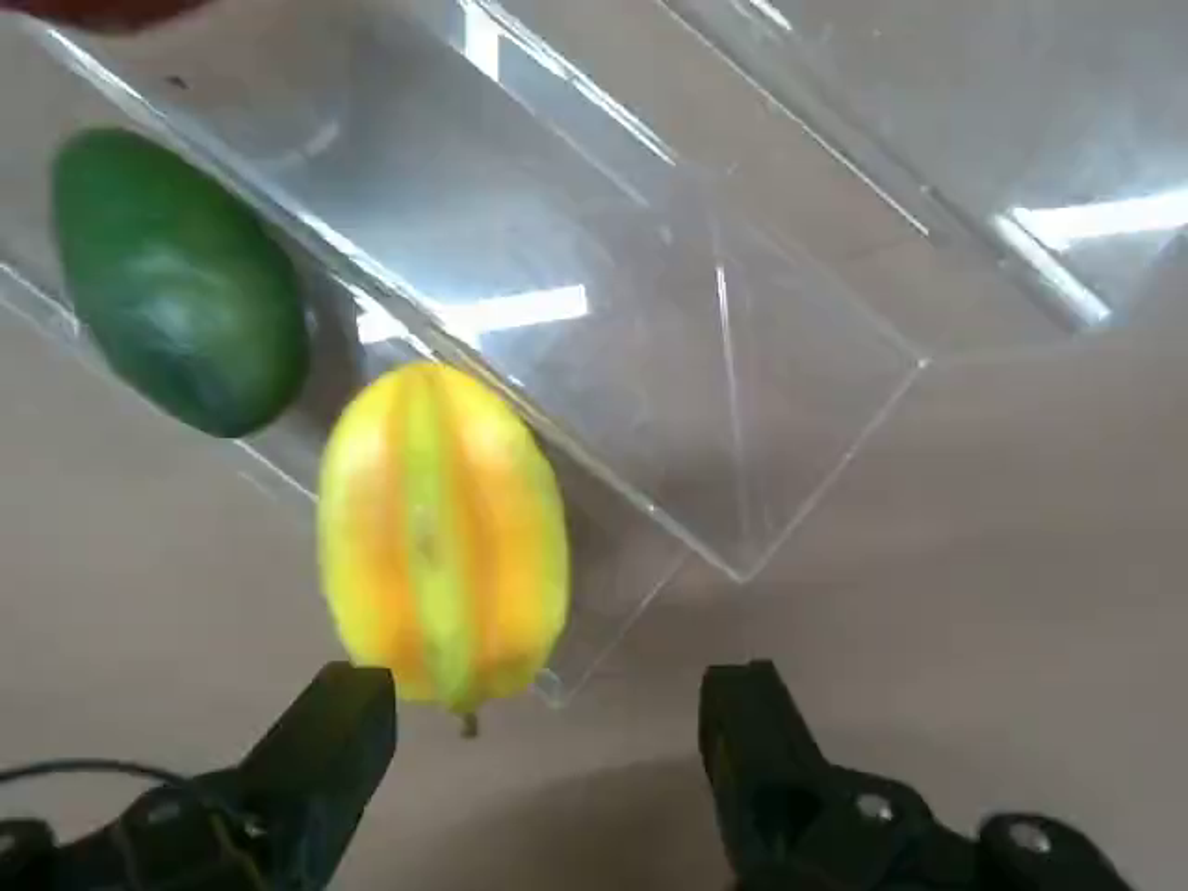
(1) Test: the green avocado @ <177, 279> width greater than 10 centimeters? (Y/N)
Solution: N.
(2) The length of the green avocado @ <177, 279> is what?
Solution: 9.4 centimeters.
